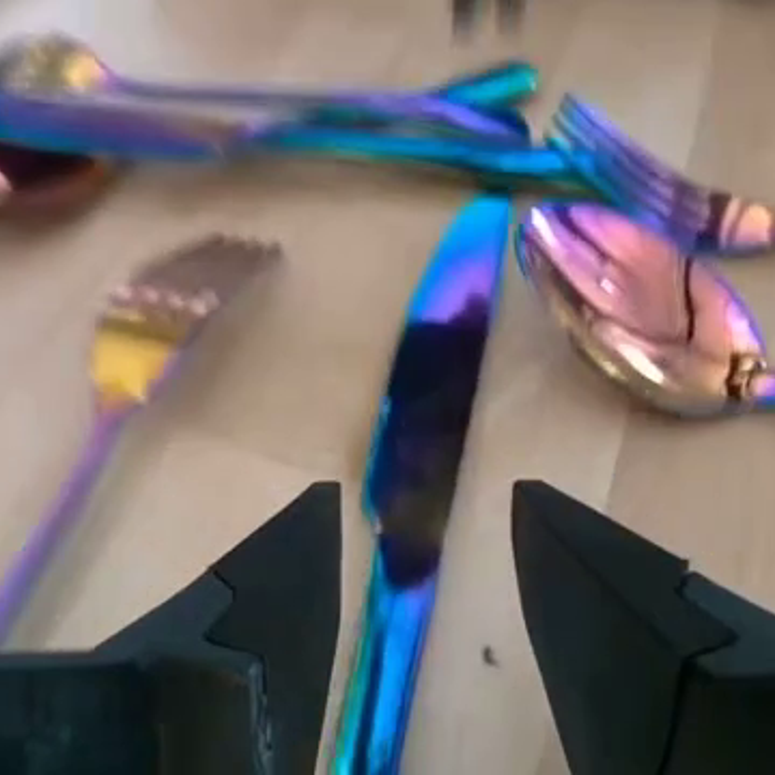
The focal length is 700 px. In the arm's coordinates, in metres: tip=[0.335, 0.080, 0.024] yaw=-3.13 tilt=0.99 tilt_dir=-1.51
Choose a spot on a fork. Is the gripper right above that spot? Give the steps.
Fork: pixel (717, 222)
Spot straight below the gripper: (440, 583)
Gap right in the picture ≈ 0.075 m
Gap up in the picture ≈ 0.091 m
Picture right, in the arm's axes = (cos(yaw), sin(yaw)) = (cos(-3.13), sin(-3.13)) = (-1.000, -0.012)
Picture up, in the arm's axes = (-sin(yaw), cos(yaw)) = (0.012, -1.000)
Move = gap right × picture right + gap up × picture up = 0.075 × (-1.000, -0.012) + 0.091 × (0.012, -1.000) = (-0.074, -0.092) m
New position = tip + move = (0.335, 0.080) + (-0.074, -0.092) = (0.261, -0.012) m
Length of the move = √((-0.074)² + (-0.092)²) = 0.118 m
Lined up (within 0.02 m)? 0.118 ≥ 0.02, so no
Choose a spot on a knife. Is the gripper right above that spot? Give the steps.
Knife: pixel (435, 373)
Spot straight below the gripper: (440, 583)
Gap right in the picture ≈ 0.002 m
Gap up in the picture ≈ 0.046 m
Picture right, in the arm's axes = (cos(yaw), sin(yaw)) = (cos(-3.13), sin(-3.13)) = (-1.000, -0.012)
Picture up, in the arm's axes = (-sin(yaw), cos(yaw)) = (0.012, -1.000)
Move = gap right × picture right + gap up × picture up = 0.002 × (-1.000, -0.012) + 0.046 × (0.012, -1.000) = (-0.001, -0.046) m
New position = tip + move = (0.335, 0.080) + (-0.001, -0.046) = (0.334, 0.034) m
Length of the move = √((-0.001)² + (-0.046)²) = 0.046 m
Lined up (within 0.02 m)? 0.046 ≥ 0.02, so no
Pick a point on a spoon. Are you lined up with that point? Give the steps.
Spoon: pixel (659, 323)
Spot straight below the gripper: (440, 583)
Gap right in the picture ≈ 0.050 m
Gap up in the picture ≈ 0.051 m
Picture right, in the arm's axes = (cos(yaw), sin(yaw)) = (cos(-3.13), sin(-3.13)) = (-1.000, -0.012)
Picture up, in the arm's axes = (-sin(yaw), cos(yaw)) = (0.012, -1.000)
Move = gap right × picture right + gap up × picture up = 0.050 × (-1.000, -0.012) + 0.051 × (0.012, -1.000) = (-0.049, -0.052) m
New position = tip + move = (0.335, 0.080) + (-0.049, -0.052) = (0.286, 0.028) m
Length of the move = √((-0.049)² + (-0.052)²) = 0.071 m
Lined up (within 0.02 m)? 0.071 ≥ 0.02, so no
